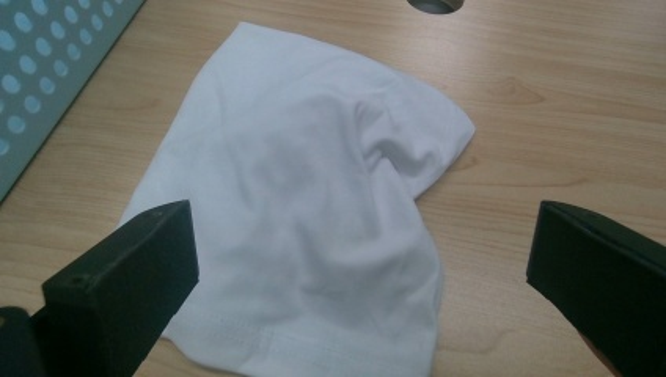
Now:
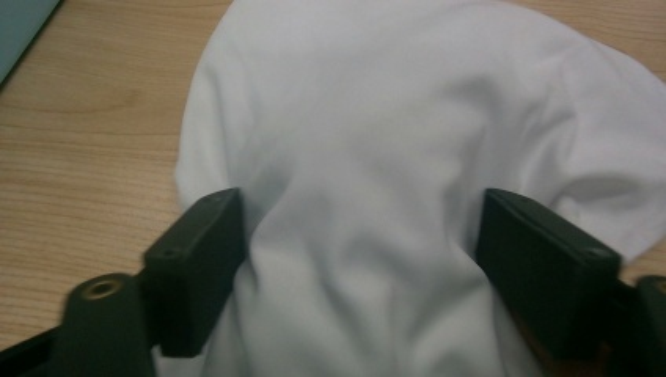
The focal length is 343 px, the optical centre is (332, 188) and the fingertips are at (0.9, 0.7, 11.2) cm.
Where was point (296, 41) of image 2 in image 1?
[248, 74]
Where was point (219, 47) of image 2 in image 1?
[206, 76]
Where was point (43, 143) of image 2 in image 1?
[103, 125]
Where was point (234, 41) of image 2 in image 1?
[215, 73]
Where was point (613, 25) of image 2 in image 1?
[444, 71]
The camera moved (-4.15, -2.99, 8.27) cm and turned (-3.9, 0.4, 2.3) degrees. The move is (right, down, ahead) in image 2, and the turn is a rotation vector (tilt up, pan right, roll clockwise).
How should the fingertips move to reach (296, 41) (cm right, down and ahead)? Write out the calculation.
Same point in image 1: (248, 74)
Lens distortion: small
With the camera's turn undone = (248, 74) rotated by (3.9, -0.4, -2.3) degrees = (238, 51)
Parallax in x = 238 − 296 = -58 px
Pixels from centre = 238 − 332 = -94 px
Depth = (focal length × move right − pixels from centre × move ahead) / parallax = (343 × (-4.15) − (-94) × 8.27) / (-58) = (-1423.45 − (-777.38)) / (-58) = -646.07 / (-58) = 11.1 cm
Right of the camera = (x − centre x) × depth / focal length = (296 − 332) × 11.1 / 343 = -1.2 cm
Down from the camera = (y − centre y) × depth / focal length = (41 − 188) × 11.1 / 343 = -4.8 cm
From the fingertips = (right, down, depth) − fingertips = (-1.2, -4.8, 11.1) − (0.9, 0.7, 11.2) = (-2.1, -5.5, -0.1) cm
Is that point where the fingertips would close? no
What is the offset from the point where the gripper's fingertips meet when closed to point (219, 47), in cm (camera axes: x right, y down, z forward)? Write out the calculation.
Same point in image 1: (206, 76)
Lens distortion: small
With the camera's turn undone = (206, 76) rotated by (3.9, -0.4, -2.3) degrees = (195, 55)
Parallax in x = 195 − 219 = -24 px
Pixels from centre = 195 − 332 = -137 px
Depth = (focal length × move right − pixels from centre × move ahead) / parallax = (343 × (-4.15) − (-137) × 8.27) / (-24) = (-1423.45 − (-1132.99)) / (-24) = -290.46 / (-24) = 12.1 cm
Right of the camera = (x − centre x) × depth / focal length = (219 − 332) × 12.1 / 343 = -4.0 cm
Down from the camera = (y − centre y) × depth / focal length = (47 − 188) × 12.1 / 343 = -5.0 cm
From the fingertips = (right, down, depth) − fingertips = (-4.0, -5.0, 12.1) − (0.9, 0.7, 11.2) = (-4.9, -5.7, 0.9) cm
Is that point where the fingertips would close? no
